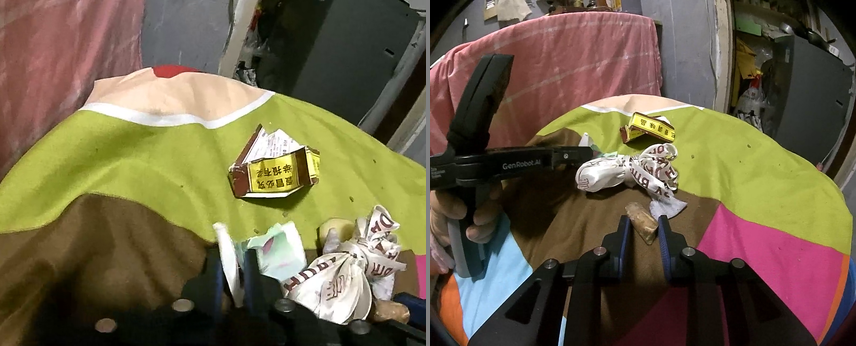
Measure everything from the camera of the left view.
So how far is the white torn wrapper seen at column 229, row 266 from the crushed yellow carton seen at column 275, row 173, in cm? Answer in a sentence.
The real-world distance between the white torn wrapper seen at column 229, row 266 and the crushed yellow carton seen at column 275, row 173 is approximately 6.7 centimeters.
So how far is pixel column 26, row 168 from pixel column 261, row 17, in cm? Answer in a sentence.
The real-world distance between pixel column 26, row 168 and pixel column 261, row 17 is approximately 157.8 centimeters.
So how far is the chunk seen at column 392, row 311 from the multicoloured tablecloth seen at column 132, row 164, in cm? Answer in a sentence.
The real-world distance between the chunk seen at column 392, row 311 and the multicoloured tablecloth seen at column 132, row 164 is approximately 18.2 centimeters.
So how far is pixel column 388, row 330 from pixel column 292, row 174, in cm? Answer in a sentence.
The real-world distance between pixel column 388, row 330 and pixel column 292, row 174 is approximately 10.8 centimeters.
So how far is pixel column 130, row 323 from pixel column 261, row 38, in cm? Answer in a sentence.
The real-world distance between pixel column 130, row 323 and pixel column 261, row 38 is approximately 156.9 centimeters.
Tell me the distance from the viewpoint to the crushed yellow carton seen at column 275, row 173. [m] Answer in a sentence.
The depth of the crushed yellow carton seen at column 275, row 173 is 0.148 meters.
